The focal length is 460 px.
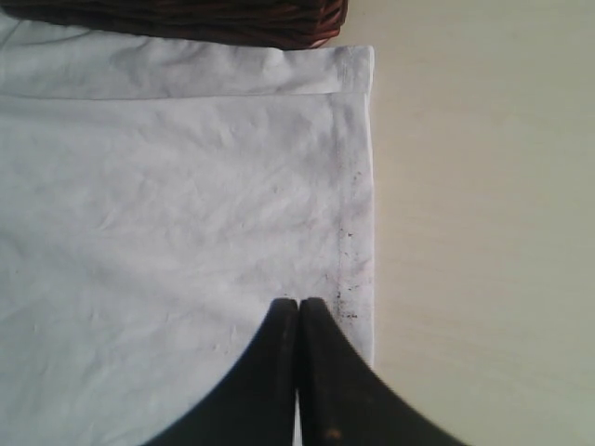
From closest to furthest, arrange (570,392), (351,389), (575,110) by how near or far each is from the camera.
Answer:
(351,389) < (570,392) < (575,110)

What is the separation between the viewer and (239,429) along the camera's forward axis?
0.064 metres

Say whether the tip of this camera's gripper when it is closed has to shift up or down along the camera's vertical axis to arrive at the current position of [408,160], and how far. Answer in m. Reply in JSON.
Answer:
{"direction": "up", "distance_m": 0.060}

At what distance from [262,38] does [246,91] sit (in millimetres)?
40

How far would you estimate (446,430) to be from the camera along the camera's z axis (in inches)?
9.08

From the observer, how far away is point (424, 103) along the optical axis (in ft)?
0.986

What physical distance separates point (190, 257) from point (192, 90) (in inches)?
4.74

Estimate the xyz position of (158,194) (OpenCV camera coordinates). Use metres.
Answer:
(-0.087, -0.007, 0.292)

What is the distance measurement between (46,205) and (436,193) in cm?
24.5

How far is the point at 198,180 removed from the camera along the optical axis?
0.961 ft

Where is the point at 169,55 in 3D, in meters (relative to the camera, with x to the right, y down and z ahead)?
(-0.091, -0.109, 0.333)

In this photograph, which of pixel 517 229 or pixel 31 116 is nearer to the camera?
pixel 517 229

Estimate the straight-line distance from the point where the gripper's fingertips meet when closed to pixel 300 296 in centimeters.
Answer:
14.0

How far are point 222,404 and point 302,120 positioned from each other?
0.246 metres

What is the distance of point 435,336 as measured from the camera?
247 millimetres

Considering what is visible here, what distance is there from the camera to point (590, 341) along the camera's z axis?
9.44 inches

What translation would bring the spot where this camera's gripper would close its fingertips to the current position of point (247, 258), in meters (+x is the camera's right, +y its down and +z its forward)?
(-0.028, 0.000, 0.151)

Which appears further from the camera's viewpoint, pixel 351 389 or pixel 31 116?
pixel 31 116

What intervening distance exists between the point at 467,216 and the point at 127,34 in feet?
0.891

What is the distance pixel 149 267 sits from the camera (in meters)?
0.274

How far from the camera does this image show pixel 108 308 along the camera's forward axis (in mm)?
268

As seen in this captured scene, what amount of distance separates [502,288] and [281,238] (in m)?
0.126

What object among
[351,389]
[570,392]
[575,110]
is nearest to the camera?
[351,389]

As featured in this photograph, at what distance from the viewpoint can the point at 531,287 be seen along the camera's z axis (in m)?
0.252

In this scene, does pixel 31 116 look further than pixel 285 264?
Yes

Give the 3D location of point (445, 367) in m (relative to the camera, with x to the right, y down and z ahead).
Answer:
(0.078, 0.085, 0.241)

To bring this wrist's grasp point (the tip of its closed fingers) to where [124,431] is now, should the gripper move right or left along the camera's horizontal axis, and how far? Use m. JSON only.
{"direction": "left", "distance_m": 0.090}
